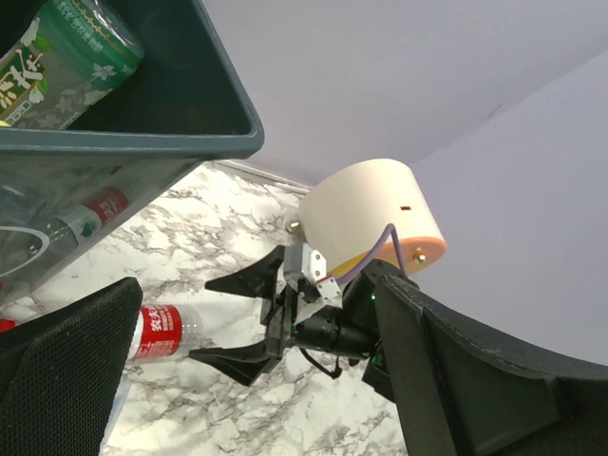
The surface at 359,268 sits 18.1 in from the camera.
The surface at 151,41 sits 11.7 in from the camera.
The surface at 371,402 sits 31.7 in from the camera.
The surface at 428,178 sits 41.5 in from the camera.
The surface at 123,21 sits 11.9 in from the camera.
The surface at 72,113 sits 11.1 in from the camera.
